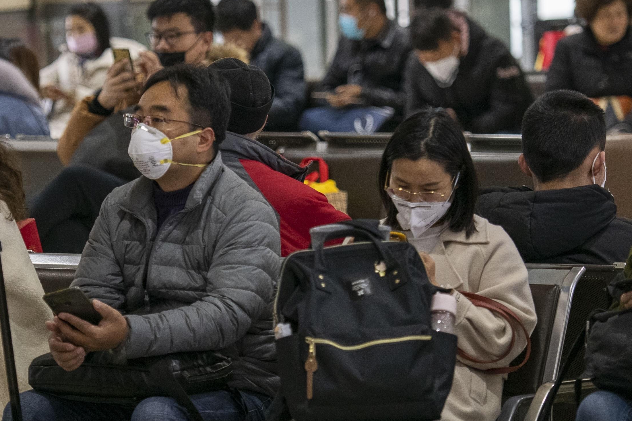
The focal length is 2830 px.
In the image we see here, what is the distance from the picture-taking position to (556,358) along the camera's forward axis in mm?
7081

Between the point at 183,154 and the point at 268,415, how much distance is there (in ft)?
3.72

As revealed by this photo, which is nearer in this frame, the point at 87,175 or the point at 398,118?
the point at 87,175

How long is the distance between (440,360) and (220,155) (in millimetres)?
2074

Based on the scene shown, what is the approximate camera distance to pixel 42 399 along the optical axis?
734 cm

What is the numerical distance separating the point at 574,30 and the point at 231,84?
1006 centimetres

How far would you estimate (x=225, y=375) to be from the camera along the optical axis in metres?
7.21

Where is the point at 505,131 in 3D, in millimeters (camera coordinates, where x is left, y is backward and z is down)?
(-990, -14795, -414)

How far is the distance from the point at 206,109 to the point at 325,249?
57.8 inches

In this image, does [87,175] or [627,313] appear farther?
[87,175]

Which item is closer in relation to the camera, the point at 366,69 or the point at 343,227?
the point at 343,227

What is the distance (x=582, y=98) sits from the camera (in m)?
7.90

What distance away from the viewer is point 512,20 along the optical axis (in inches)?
1086

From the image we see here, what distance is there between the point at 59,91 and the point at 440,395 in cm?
1150

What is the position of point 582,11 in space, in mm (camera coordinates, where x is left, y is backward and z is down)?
(-1431, -15194, -1071)

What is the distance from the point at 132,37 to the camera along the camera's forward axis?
73.5 ft

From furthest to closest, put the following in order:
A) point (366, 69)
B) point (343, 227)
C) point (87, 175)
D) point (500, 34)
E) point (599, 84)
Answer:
point (500, 34) > point (366, 69) > point (599, 84) > point (87, 175) > point (343, 227)

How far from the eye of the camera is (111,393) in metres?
7.02

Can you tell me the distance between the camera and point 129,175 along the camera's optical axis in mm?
11080

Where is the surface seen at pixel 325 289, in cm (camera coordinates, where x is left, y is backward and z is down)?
(-2, -608, 17)

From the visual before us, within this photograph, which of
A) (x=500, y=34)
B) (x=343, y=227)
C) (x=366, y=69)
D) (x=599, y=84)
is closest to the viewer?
(x=343, y=227)

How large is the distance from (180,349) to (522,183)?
365cm

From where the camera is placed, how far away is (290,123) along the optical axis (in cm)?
1689
